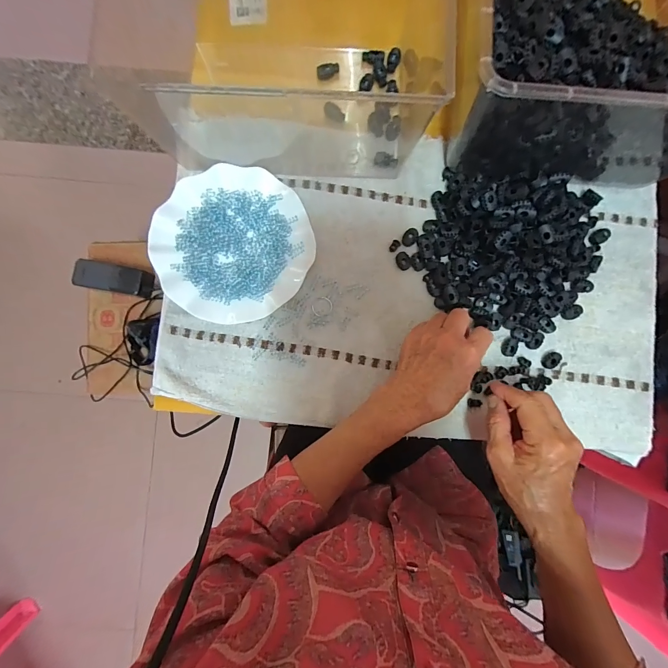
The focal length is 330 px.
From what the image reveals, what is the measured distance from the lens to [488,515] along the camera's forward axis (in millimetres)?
443

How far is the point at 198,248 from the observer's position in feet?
1.280

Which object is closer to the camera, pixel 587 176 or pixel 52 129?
pixel 587 176

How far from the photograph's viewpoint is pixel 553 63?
0.307 meters

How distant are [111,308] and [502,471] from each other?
745 mm

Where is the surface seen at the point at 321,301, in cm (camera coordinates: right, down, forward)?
(-1.5, -4.0, 39.8)

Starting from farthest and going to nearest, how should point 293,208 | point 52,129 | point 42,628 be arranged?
point 42,628 > point 52,129 > point 293,208

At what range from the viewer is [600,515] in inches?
33.99

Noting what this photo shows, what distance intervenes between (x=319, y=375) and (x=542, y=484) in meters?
0.241

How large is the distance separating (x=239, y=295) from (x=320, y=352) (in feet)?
0.388

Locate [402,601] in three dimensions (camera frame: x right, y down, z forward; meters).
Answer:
(0.054, 0.210, 0.255)

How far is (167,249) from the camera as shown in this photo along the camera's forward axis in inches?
15.04

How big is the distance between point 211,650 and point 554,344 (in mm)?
431

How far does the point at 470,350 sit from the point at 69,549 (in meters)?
1.543

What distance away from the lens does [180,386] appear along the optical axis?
38.3 cm

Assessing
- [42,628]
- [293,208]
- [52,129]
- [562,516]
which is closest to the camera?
[562,516]

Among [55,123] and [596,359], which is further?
[55,123]

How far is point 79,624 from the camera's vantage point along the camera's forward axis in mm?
1132

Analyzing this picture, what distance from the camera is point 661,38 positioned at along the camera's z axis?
344 mm

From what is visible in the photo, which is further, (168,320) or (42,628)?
(42,628)

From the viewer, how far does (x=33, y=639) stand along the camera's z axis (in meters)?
1.020

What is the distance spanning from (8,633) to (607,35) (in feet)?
5.037

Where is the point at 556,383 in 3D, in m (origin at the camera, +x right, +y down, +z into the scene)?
(0.270, 0.060, 0.394)
